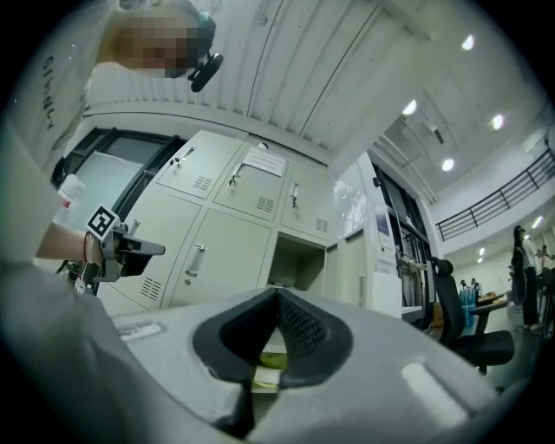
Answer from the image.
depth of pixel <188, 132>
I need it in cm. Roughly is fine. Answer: 136
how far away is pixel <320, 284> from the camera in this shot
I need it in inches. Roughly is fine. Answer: 23
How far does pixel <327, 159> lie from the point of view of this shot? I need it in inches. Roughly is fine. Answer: 62
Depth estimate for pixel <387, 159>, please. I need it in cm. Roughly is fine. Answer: 317
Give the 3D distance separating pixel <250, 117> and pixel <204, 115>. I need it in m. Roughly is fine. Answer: 0.60
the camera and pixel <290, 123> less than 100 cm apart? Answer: no
